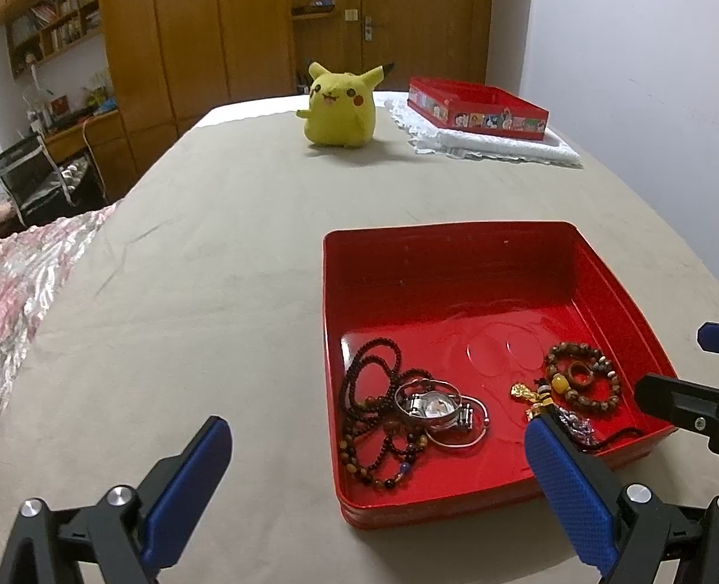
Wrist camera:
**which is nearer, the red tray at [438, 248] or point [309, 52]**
red tray at [438, 248]

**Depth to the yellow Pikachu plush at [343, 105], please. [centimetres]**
55.0

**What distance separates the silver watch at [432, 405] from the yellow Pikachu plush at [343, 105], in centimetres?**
50.2

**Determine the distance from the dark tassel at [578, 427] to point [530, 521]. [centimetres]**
8.6

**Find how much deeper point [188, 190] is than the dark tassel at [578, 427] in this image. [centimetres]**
30.7

